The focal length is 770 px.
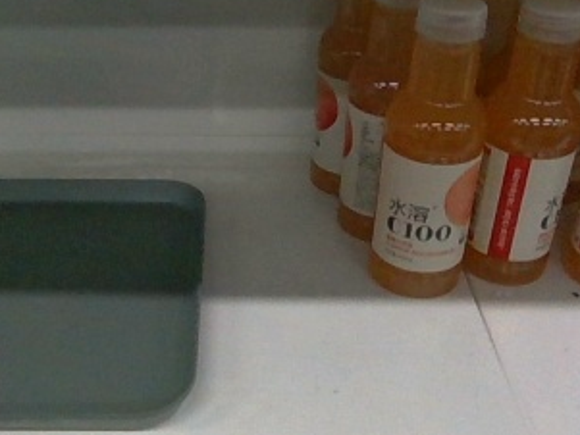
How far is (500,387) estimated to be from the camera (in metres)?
0.474

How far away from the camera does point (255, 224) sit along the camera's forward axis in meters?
0.594

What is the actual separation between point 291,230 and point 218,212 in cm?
6.0

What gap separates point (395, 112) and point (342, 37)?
0.385 feet

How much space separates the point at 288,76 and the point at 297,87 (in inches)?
0.53

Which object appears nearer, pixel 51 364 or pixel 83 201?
pixel 51 364

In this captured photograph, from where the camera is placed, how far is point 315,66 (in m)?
0.641

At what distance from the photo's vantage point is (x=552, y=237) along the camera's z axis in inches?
21.45

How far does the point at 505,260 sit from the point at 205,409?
0.233 m

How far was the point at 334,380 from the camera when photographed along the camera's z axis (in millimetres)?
467

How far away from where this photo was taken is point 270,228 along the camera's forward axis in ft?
1.936

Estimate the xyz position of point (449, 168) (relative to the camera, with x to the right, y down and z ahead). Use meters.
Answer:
(0.098, -0.032, 0.489)

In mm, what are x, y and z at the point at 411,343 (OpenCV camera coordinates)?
(75, 78, 498)

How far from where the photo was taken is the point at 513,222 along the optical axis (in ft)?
1.725

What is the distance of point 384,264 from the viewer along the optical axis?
21.05 inches

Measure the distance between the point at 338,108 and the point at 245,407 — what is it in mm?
256

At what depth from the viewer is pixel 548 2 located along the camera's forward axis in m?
0.476

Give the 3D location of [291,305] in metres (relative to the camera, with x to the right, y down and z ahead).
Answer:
(0.000, 0.058, 0.520)

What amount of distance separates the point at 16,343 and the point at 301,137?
1.015ft
